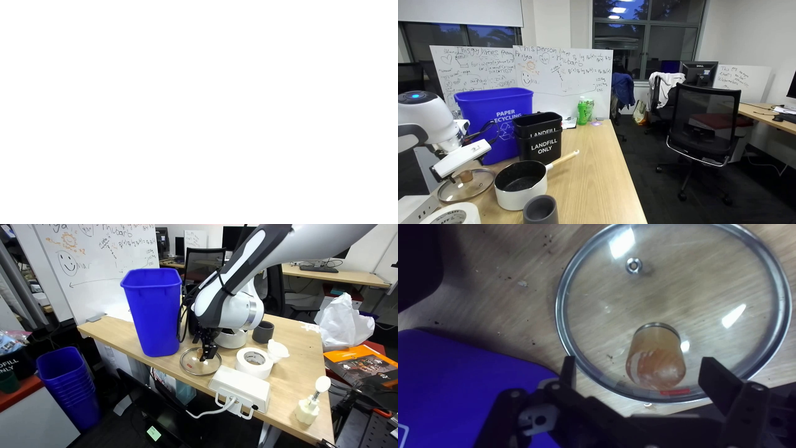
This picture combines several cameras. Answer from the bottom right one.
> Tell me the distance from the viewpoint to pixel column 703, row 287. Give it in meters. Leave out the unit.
0.161
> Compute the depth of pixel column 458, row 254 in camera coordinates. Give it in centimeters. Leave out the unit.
19.7
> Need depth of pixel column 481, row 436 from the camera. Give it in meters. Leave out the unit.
0.082
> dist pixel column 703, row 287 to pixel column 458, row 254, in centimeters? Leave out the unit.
20.1
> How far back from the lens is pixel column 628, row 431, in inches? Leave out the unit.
3.0
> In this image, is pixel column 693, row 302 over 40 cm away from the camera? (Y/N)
N
